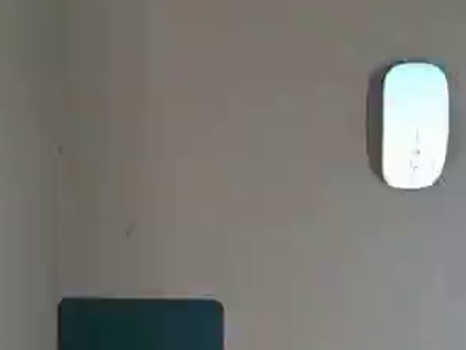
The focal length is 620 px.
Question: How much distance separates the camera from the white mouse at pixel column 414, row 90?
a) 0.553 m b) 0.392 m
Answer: a

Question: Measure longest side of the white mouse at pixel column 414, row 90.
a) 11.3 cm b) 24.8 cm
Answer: a

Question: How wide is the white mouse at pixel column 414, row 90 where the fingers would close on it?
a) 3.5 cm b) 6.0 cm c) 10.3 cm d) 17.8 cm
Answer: b

